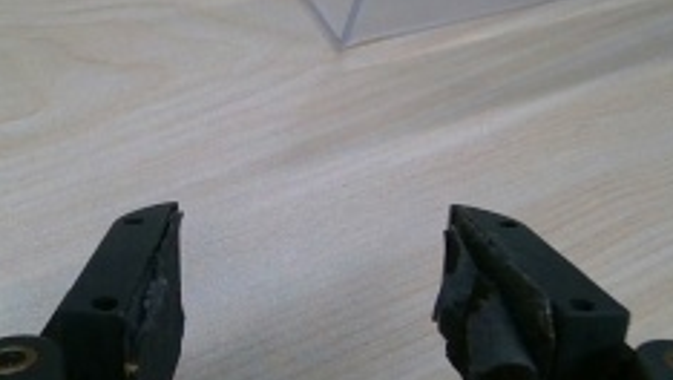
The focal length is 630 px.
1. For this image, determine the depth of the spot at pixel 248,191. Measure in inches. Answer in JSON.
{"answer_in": 6.0}
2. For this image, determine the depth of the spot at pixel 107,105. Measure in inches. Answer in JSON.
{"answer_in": 6.1}
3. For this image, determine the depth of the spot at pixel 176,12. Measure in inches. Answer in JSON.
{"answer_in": 7.1}
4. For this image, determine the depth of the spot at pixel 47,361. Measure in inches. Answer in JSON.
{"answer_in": 2.4}
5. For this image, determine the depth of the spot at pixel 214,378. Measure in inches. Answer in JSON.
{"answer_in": 4.9}
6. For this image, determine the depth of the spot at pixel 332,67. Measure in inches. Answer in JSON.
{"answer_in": 7.2}
